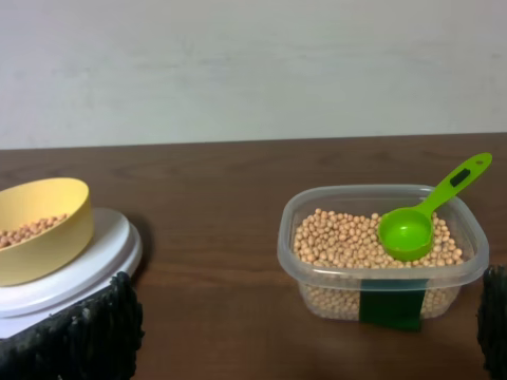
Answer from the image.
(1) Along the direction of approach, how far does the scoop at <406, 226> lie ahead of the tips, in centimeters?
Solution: 18cm
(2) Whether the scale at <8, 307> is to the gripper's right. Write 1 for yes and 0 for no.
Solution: 0
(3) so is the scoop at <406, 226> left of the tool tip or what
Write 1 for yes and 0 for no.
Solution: 0
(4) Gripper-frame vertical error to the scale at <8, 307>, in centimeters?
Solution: 13cm down
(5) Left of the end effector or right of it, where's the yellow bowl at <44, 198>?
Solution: left
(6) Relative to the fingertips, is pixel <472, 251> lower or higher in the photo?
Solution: higher
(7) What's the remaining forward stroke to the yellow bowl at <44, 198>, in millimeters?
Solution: 240mm
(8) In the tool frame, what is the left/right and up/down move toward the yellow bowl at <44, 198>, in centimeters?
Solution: 27cm left, 8cm down
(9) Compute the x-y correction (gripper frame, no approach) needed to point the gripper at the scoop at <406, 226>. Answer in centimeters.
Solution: 9cm right, 8cm down
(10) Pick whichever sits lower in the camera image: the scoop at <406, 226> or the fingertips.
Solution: the fingertips
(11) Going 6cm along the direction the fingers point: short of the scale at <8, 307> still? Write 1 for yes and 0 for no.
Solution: 1
